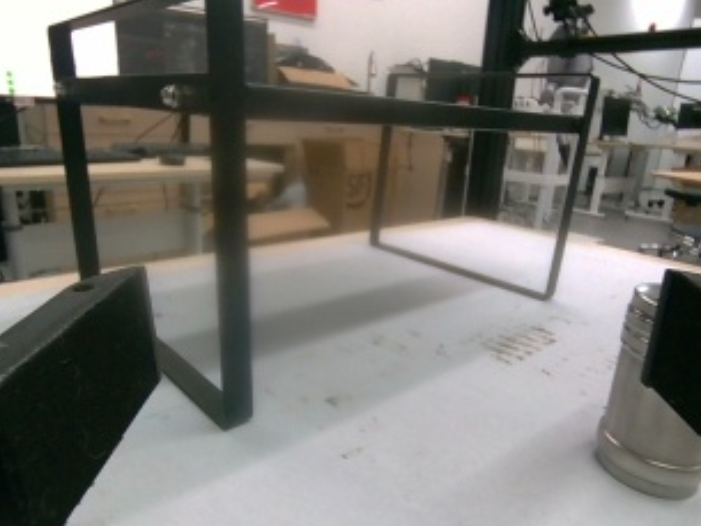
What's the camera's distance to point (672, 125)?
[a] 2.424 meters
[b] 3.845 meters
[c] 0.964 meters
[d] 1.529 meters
[b]
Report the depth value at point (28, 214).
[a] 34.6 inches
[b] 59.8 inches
[b]
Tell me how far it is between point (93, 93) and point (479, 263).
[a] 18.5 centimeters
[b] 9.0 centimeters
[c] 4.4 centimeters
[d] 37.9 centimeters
[d]
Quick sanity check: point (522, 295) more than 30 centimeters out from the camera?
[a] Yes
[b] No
[a]
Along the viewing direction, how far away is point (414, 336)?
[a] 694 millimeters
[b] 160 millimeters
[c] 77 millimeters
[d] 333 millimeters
[d]
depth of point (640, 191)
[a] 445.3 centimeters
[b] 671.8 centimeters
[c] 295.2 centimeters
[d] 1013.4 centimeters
[a]
